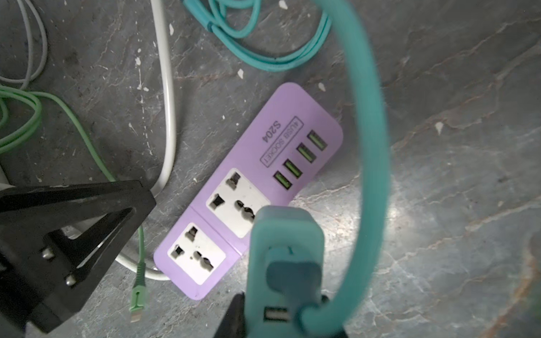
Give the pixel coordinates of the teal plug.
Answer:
(285,251)

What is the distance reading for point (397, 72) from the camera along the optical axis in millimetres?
150

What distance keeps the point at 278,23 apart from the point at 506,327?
0.251 meters

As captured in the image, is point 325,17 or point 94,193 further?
point 94,193

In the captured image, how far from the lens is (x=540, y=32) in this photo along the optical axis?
0.127 m

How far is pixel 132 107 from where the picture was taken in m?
0.204

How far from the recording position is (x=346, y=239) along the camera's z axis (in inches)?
7.01

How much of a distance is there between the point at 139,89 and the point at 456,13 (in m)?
0.224

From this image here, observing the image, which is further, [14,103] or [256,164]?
[14,103]

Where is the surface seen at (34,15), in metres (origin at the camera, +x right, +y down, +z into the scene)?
(-0.196, -0.120, 0.212)

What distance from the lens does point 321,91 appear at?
163 mm

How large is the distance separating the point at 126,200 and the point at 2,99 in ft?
0.575

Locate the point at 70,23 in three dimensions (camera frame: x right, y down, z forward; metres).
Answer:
(-0.161, -0.111, 0.205)

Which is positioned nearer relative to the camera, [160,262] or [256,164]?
[256,164]

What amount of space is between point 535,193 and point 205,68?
0.763ft

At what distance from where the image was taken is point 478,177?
0.487 ft

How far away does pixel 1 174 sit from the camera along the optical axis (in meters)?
0.251

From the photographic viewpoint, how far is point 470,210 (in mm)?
153
